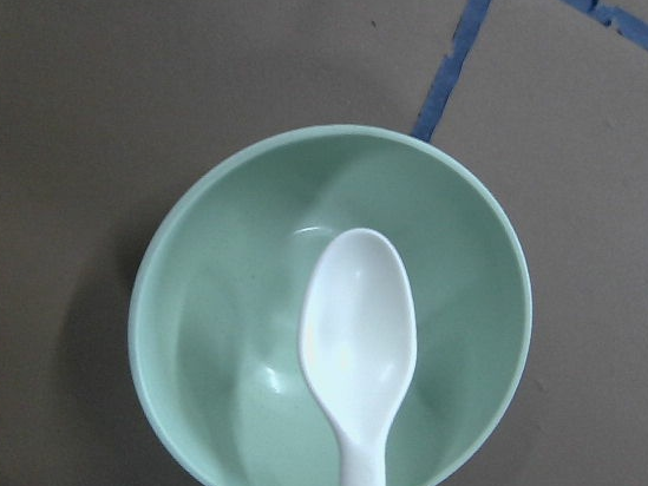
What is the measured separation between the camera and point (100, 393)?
224mm

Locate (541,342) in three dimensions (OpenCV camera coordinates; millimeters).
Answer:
(102, 47, 259)

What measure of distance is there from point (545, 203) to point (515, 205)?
0.01 metres

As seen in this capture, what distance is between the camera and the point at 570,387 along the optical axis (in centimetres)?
26.6

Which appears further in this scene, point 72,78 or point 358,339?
point 72,78

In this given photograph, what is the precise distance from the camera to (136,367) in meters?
0.17

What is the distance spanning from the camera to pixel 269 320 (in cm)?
22.2

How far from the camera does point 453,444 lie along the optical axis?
205mm

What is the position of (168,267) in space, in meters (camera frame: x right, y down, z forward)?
(-0.050, 0.008, 0.177)

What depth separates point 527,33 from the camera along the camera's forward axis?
23.2 cm

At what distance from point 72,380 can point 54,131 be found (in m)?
0.10

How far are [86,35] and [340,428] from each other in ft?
0.54

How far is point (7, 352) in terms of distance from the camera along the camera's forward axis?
0.21m

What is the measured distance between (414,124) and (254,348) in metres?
0.11

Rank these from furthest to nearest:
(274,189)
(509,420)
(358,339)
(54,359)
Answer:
(509,420) > (54,359) > (274,189) > (358,339)

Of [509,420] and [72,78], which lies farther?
[509,420]

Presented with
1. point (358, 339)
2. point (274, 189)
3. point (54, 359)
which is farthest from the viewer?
point (54, 359)

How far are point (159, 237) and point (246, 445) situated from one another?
91 millimetres

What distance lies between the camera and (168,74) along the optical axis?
20.9 cm

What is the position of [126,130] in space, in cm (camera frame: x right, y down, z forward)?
(-7.5, -4.3, 20.9)

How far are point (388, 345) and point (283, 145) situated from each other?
0.07 meters

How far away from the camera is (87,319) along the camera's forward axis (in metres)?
0.22

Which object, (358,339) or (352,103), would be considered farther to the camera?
(352,103)
